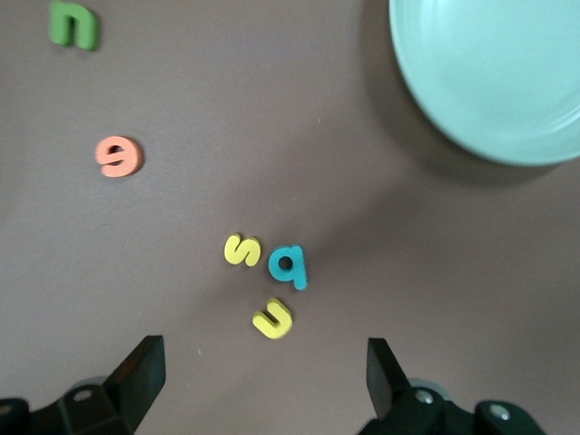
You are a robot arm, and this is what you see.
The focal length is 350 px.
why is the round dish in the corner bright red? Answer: it's not red, the dish is a light turquoise color.
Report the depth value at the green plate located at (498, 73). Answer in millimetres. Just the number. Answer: 235
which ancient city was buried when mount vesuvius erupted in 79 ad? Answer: pompeii was buried by that eruption, along with nearby herculaneum.
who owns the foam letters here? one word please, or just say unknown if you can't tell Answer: unknown
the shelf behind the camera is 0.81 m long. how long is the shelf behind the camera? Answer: the shelf is 0.81 m long.
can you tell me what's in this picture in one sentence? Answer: a few colorful toy letters are scattered on a gray surface with part of a turquoise dish in the top right and two black gripper fingers at the bottom.
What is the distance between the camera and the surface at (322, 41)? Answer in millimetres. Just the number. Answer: 229
